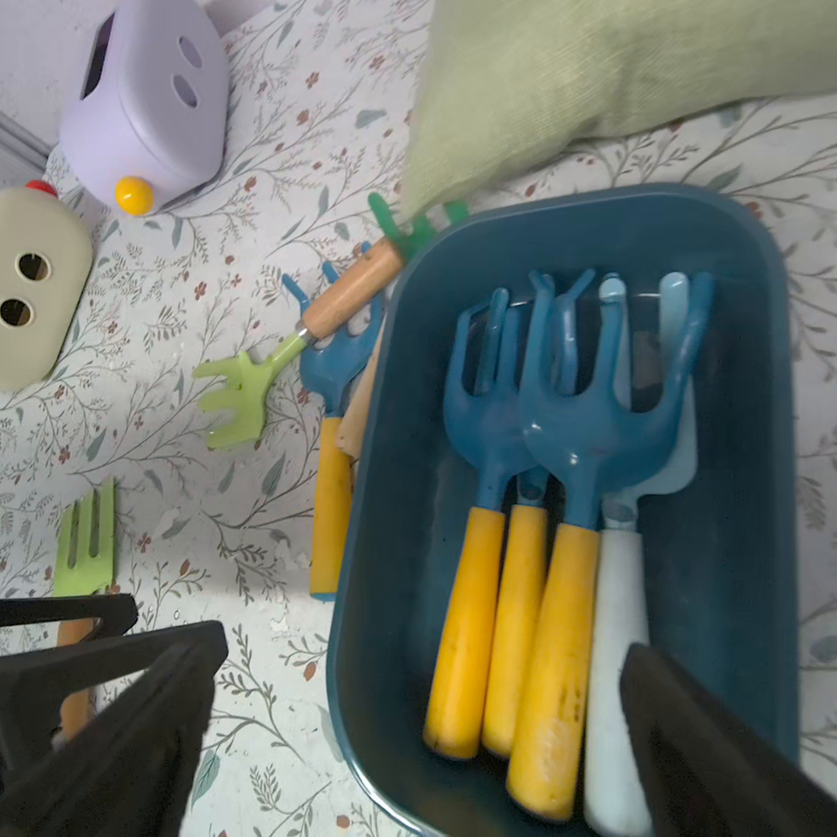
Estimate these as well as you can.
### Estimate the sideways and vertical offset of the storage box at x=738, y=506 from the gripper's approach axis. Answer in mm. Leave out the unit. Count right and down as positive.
[129, 29]

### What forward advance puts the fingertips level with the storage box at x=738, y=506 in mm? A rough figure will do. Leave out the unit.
92

